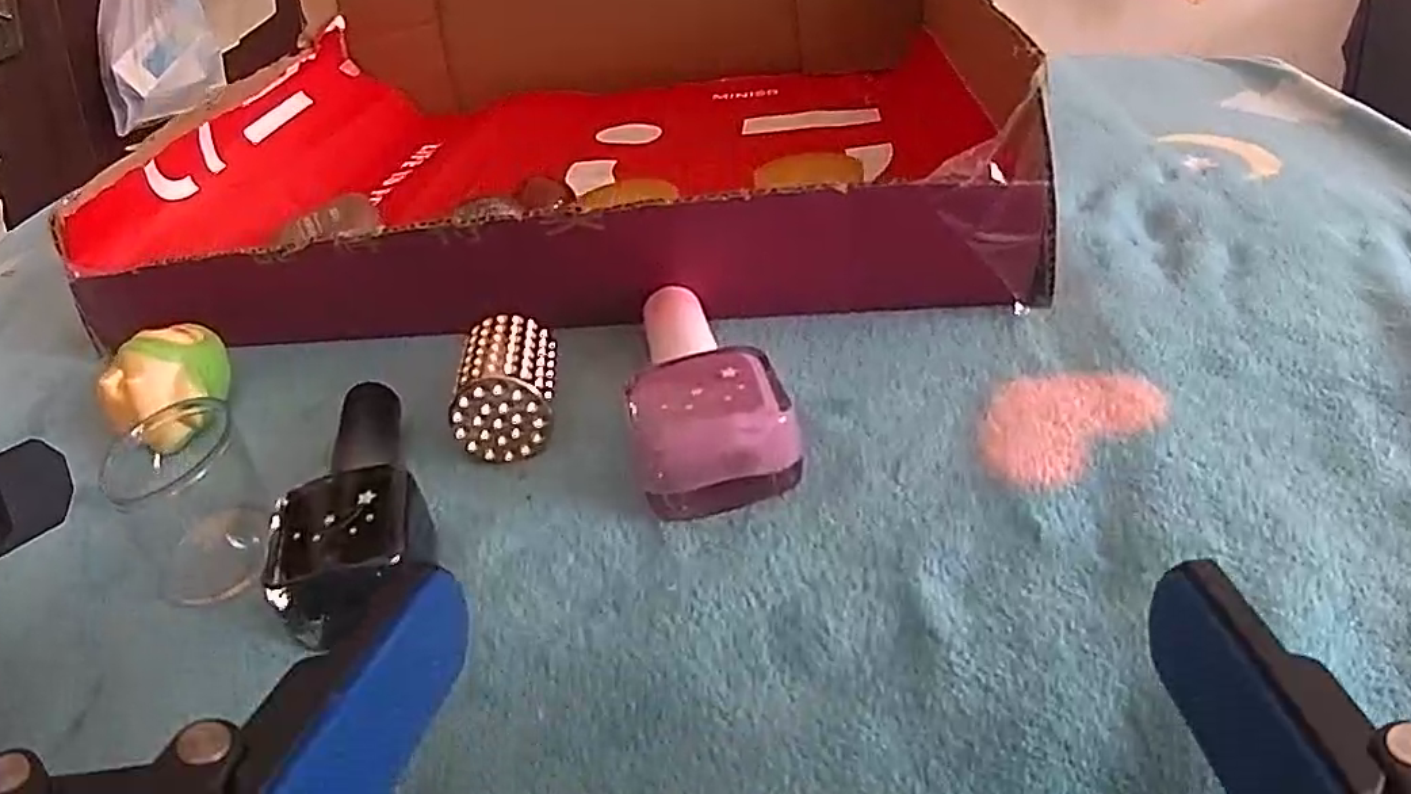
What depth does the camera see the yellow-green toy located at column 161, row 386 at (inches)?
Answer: 7.3in
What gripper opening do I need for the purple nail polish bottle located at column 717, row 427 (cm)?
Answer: 3.4cm
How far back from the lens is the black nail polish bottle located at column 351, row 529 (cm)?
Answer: 14.4cm
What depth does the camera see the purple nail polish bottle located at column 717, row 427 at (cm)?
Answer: 16.8cm
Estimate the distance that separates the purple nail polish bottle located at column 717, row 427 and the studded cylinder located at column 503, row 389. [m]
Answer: 0.053m
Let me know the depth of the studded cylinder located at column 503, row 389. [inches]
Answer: 7.1in
